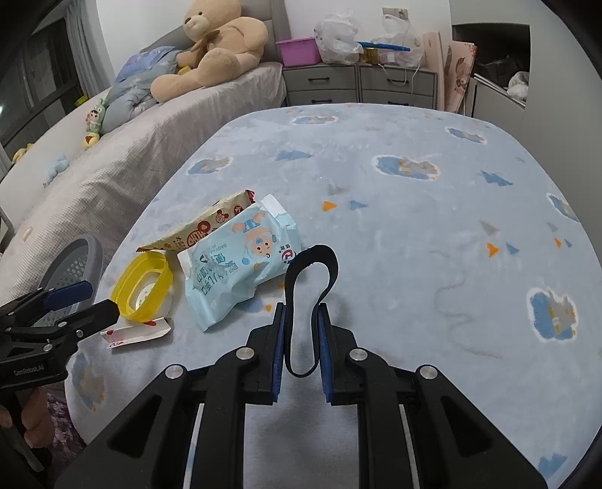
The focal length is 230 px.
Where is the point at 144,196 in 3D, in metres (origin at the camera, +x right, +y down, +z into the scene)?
(-0.426, -0.150, 0.509)

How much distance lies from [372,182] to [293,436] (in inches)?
9.72

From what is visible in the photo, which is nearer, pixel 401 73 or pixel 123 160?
pixel 123 160

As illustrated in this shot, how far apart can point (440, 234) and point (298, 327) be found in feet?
0.49

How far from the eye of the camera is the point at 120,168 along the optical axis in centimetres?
42.0

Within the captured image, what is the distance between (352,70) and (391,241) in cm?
133.1

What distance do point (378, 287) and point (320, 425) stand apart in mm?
105

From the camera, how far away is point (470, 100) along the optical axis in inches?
31.98

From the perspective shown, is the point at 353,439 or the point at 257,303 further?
the point at 257,303

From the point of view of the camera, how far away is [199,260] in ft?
0.53

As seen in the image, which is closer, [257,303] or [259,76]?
[257,303]

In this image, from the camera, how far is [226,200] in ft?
0.61

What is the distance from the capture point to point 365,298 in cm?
16.0

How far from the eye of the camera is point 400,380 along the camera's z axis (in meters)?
0.07

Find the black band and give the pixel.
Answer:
[309,286]

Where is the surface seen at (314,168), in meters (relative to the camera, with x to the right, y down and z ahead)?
(0.016, -0.105, 0.275)

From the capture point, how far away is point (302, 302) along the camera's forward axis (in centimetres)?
16.7

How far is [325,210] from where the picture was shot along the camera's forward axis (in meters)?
0.22
